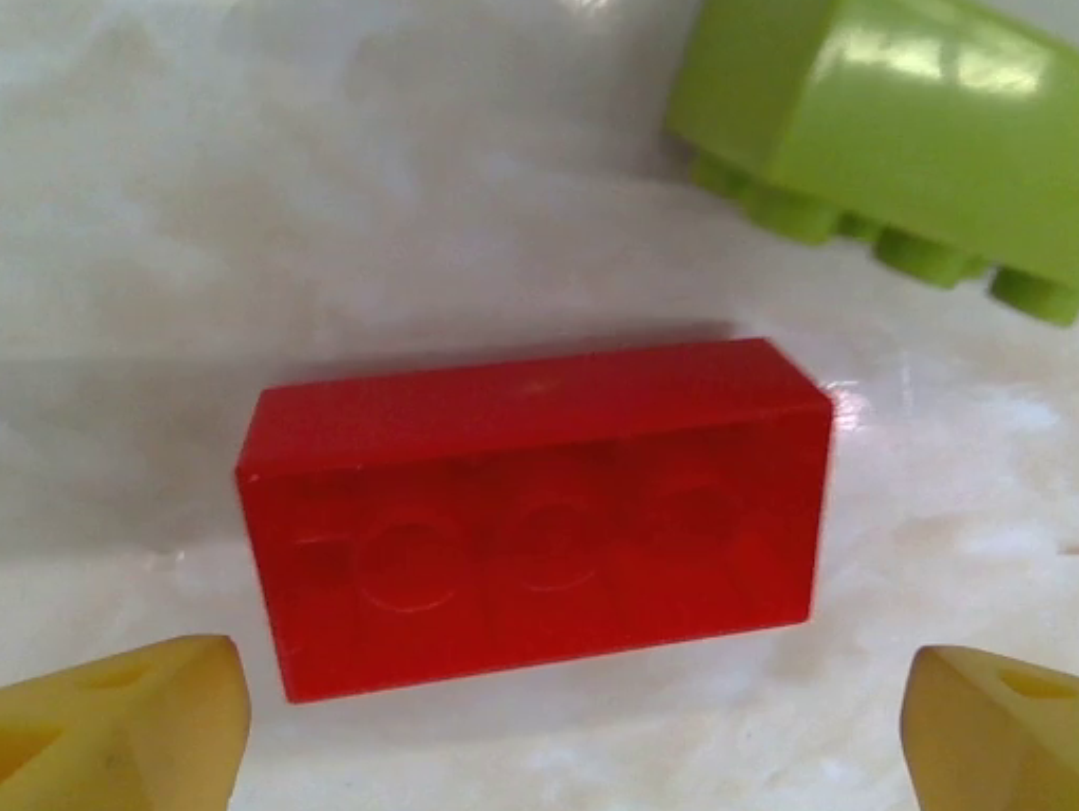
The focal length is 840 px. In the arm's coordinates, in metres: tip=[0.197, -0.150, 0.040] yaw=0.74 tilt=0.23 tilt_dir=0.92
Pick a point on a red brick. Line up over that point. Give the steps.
Red brick: pixel (540, 511)
Going straight down, the gripper lands at: (563, 646)
Gap right in the image ~ -0.003 m
Gap up in the image ~ 0.019 m
Image right, in the arm's axes = (cos(yaw), sin(yaw)) = (cos(0.74), sin(0.74)) = (0.738, 0.674)
Image up, in the arm's axes = (-sin(yaw), cos(yaw)) = (-0.674, 0.738)
Move = gap right * image right + gap up * image up = -0.003 * (0.738, 0.674) + 0.019 * (-0.674, 0.738) = (-0.015, 0.012) m
Goal = tip + move = (0.197, -0.150) + (-0.015, 0.012) = (0.182, -0.138) m
Length of the move = sqrt((-0.015)**2 + 0.012**2) = 0.019 m
Lined up already (within 0.02 m)? 0.019 < 0.02, so yes
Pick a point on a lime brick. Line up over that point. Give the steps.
Lime brick: pixel (984, 142)
Going straight down, the gripper lands at: (563, 646)
Gap right in the image ~ 0.037 m
Gap up in the image ~ 0.058 m
Image right, in the arm's axes = (cos(yaw), sin(yaw)) = (cos(0.74), sin(0.74)) = (0.738, 0.674)
Image up, in the arm's axes = (-sin(yaw), cos(yaw)) = (-0.674, 0.738)
Move = gap right * image right + gap up * image up = 0.037 * (0.738, 0.674) + 0.058 * (-0.674, 0.738) = (-0.012, 0.068) m
Goal = tip + move = (0.197, -0.150) + (-0.012, 0.068) = (0.185, -0.082) m
Length of the move = sqrt((-0.012)**2 + 0.068**2) = 0.069 m
Lined up already (within 0.02 m)? 0.069 >= 0.02, so no
